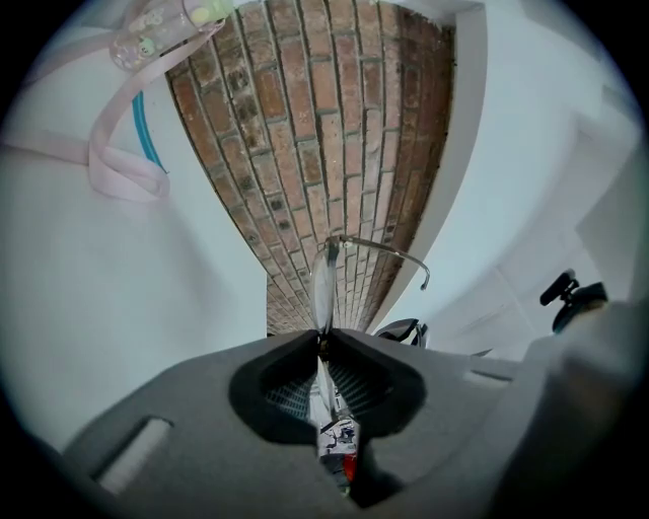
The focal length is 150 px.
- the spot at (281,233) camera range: 0.512 metres
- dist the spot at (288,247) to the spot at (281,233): 0.076 metres
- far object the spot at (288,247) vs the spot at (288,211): the spot at (288,247)
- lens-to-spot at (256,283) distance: 0.518 metres
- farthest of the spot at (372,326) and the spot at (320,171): the spot at (372,326)
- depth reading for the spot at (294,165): 0.355 metres
